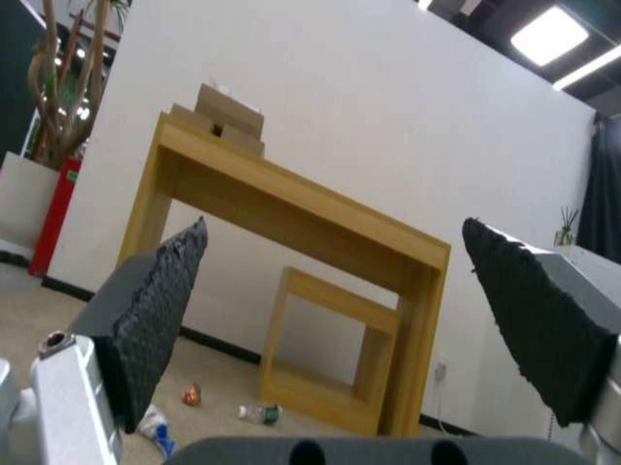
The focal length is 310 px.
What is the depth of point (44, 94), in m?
1.891
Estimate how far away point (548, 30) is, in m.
3.652
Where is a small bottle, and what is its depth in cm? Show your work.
Location: (259, 415)
Opposite edges: (237, 415), (280, 414)
Size in pixels = sqrt((280 - 237)^2 + (415 - 414)^2) = 43 px
Physical size: about 15.9 cm
Distance from the camera = focal length * physical size / size in pixels = 310 * 15.9 / 43 = 114.6 cm
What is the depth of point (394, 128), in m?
2.043
